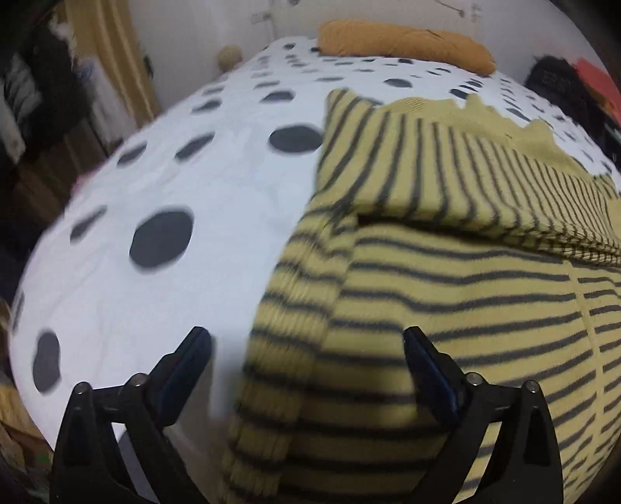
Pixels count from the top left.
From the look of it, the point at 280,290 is 9.9 cm from the camera.
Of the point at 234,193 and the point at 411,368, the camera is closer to the point at 411,368.
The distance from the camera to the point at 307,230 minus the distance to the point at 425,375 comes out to 3.6 cm.
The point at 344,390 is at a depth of 8.7 cm.
